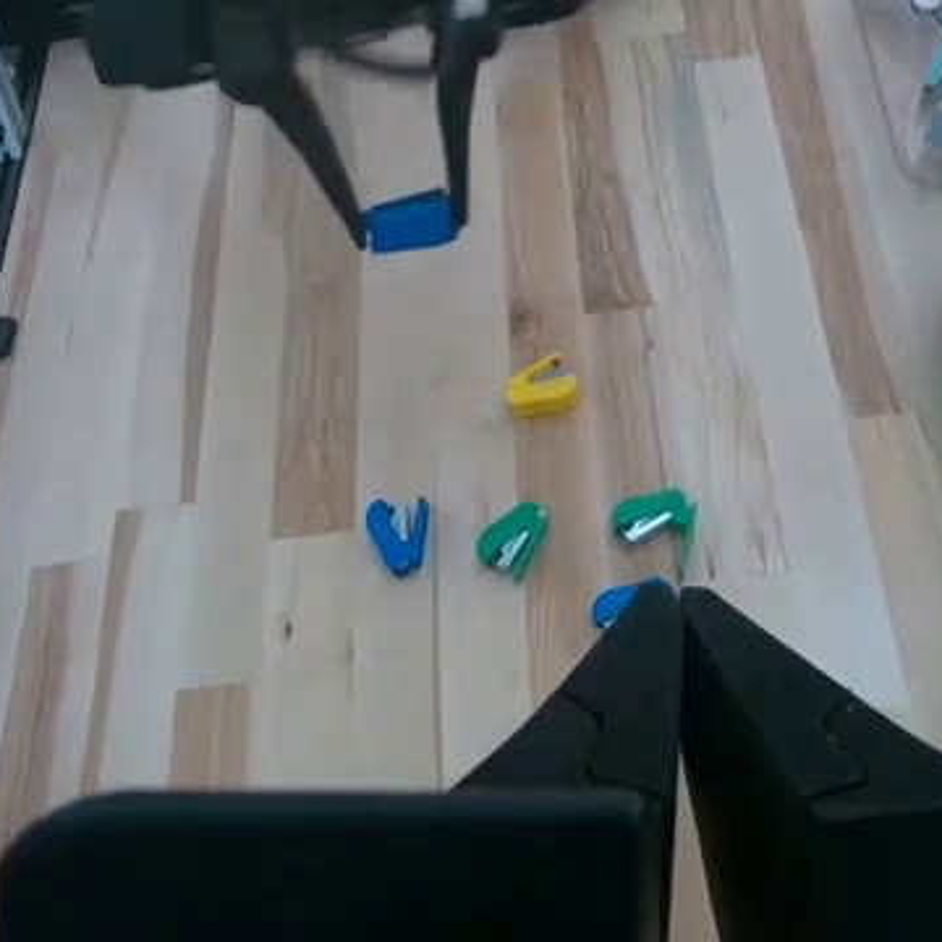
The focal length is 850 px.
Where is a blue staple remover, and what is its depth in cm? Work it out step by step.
Location: (396, 527)
Edges: (399, 508), (399, 576)
Size in the image = 576 − 508 = 68 px
Real size ≈ 3.5 cm
Depth = focal length × real size / size in the image = 850 × 3.5 / 68 = 43.8 cm
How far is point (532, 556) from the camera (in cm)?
42.7
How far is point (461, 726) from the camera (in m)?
0.402
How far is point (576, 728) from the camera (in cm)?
6.7
